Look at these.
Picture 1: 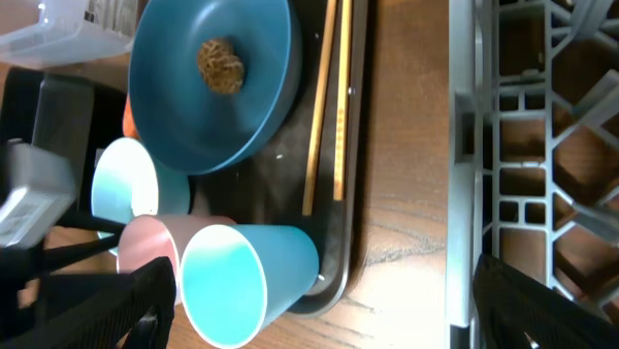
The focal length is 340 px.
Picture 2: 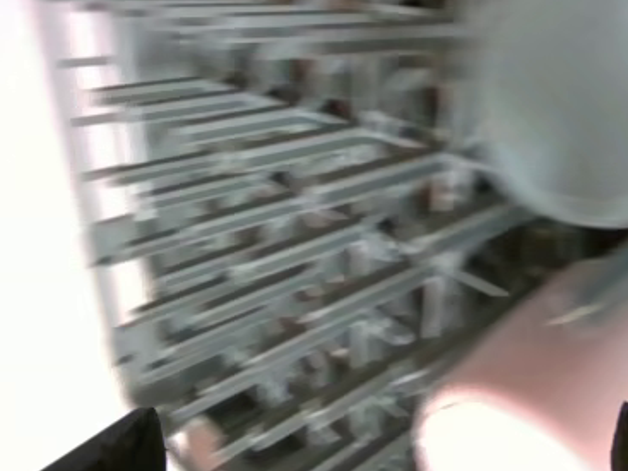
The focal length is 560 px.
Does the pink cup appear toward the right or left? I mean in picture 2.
Right
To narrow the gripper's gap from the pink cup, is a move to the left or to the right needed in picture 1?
Left
